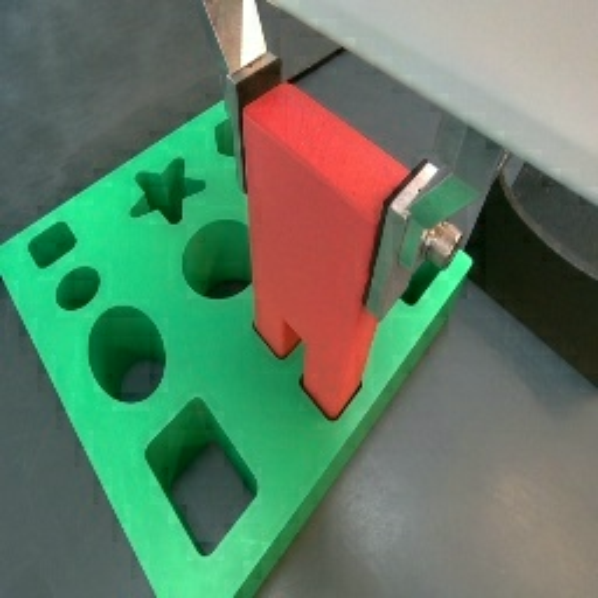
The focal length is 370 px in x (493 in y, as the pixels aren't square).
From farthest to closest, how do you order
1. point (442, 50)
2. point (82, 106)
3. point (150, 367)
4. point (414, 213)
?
1. point (82, 106)
2. point (150, 367)
3. point (414, 213)
4. point (442, 50)

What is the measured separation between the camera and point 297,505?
16.9 cm

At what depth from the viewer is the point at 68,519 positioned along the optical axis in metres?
0.21

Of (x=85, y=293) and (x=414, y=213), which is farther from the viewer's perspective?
(x=85, y=293)

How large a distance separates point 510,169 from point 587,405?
0.614 ft

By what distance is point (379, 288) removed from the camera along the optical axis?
123mm

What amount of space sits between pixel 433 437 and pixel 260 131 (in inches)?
7.12

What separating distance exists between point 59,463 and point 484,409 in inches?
10.76

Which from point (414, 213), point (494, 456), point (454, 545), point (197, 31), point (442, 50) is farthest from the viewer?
point (197, 31)

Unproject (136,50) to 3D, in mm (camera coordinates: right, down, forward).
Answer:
(-147, -179, 344)

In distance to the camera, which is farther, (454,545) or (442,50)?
(454,545)

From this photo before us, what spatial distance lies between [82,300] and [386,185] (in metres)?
0.22

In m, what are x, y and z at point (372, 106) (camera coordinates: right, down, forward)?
(0.096, -0.174, 0.433)

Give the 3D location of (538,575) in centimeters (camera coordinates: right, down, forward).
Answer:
(13.3, 11.1, 19.6)

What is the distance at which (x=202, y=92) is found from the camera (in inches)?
15.16

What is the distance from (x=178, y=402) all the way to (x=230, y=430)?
30mm

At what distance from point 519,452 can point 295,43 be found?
17.01 inches

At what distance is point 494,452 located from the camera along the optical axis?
0.745 feet

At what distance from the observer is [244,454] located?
180 mm

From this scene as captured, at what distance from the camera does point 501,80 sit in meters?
0.06

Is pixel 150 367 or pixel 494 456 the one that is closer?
pixel 494 456

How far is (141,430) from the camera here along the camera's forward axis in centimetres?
18.5

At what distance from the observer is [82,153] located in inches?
12.73
